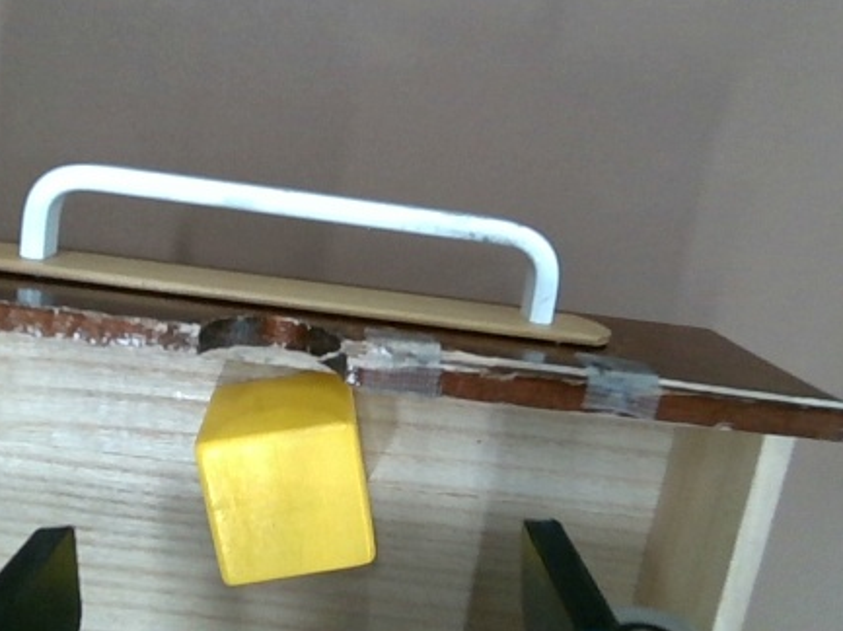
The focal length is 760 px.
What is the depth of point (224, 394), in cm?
25.8
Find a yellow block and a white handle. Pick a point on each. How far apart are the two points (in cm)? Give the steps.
Yellow block: pixel (279, 454), depth ≈ 22.3 cm
White handle: pixel (102, 180), depth ≈ 22.2 cm
Gap across the image ≈ 9.6 cm
Depth gap = 22.3 − 22.2 = 0.1 cm
Distance = √(gap across the image² + depth gap²) = √(9.6² + 0.1²) = 9.6 cm
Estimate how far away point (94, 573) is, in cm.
28.4
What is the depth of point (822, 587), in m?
0.441
